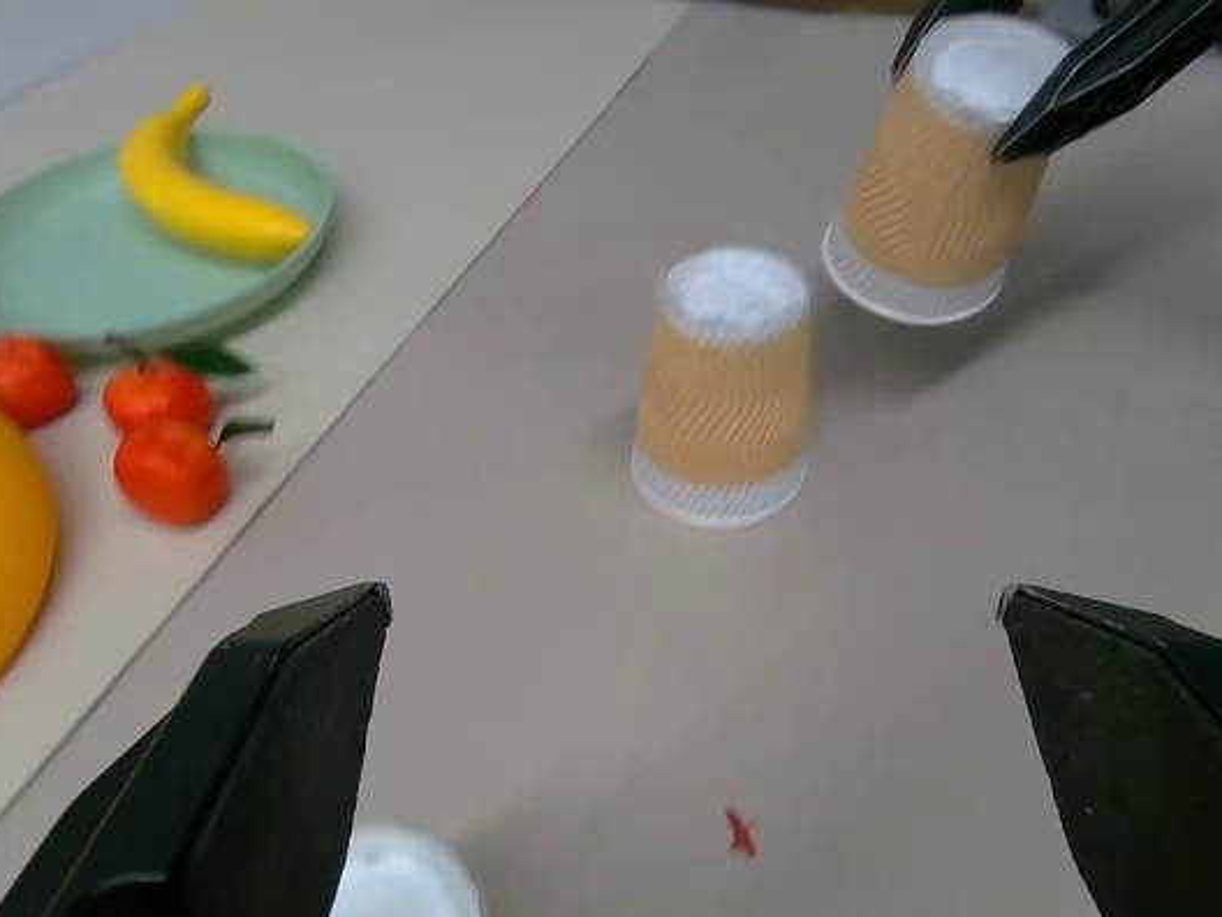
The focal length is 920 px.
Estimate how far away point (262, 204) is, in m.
0.45
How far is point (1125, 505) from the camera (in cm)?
34.8
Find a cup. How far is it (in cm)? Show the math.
Position in the image: (922, 241)
Edges: (877, 130), (1032, 205)
Size in pixels = √((1032 - 877)² + (205 - 130)²) = 172 px
Actual size ≈ 6.1 cm
Depth = focal length · actual size / size in pixels = 920 · 6.1 / 172 = 32.6 cm
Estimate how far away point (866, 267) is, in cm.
34.9
